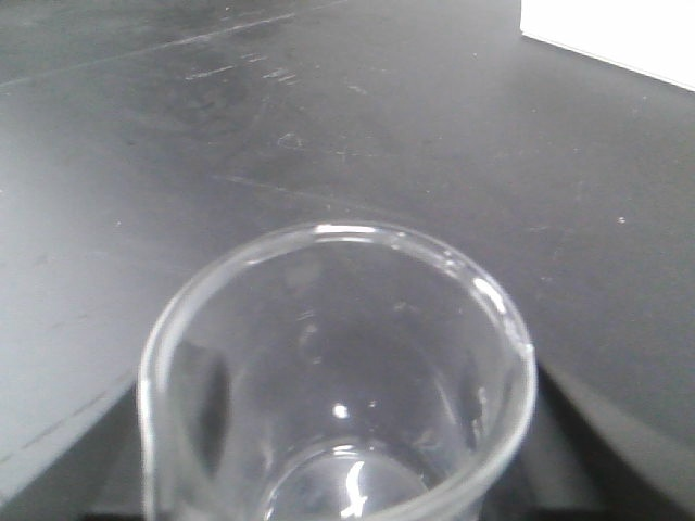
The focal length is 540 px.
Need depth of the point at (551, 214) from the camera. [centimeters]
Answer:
22.8
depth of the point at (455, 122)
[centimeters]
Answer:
29.4
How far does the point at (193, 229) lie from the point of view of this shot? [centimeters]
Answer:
22.4
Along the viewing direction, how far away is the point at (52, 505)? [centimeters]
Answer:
6.5
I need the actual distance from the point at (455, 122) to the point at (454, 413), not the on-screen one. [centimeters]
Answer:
21.2
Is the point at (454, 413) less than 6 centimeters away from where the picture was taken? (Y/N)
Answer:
N
